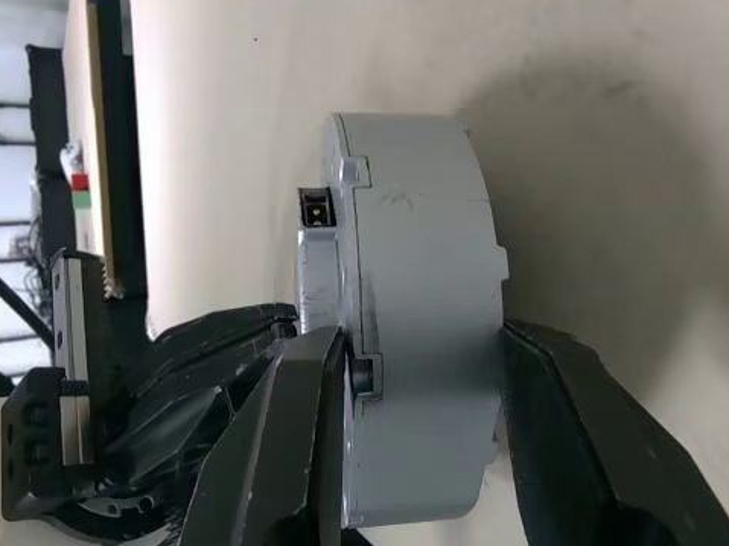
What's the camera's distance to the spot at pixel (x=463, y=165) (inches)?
4.1 in

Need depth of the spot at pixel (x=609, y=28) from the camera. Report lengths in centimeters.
10.8 cm

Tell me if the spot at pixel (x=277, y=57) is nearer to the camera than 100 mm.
no

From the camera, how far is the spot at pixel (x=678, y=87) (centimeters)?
9.9 cm

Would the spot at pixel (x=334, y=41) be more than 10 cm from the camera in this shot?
yes

